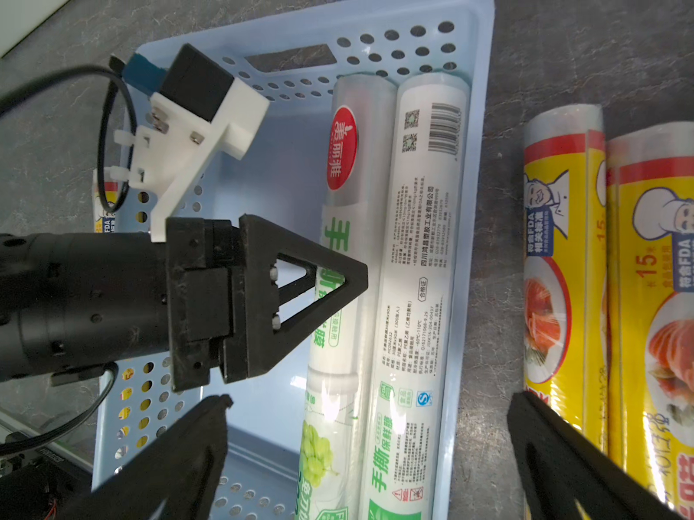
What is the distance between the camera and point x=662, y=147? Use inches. 5.4 inches.
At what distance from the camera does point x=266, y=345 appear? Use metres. 0.137 metres.
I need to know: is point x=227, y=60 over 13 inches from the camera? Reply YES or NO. NO.
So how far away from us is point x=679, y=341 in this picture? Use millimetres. 132 millimetres.
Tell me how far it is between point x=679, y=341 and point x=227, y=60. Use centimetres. 31.3 centimetres.
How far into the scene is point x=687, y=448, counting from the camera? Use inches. 5.1 inches.
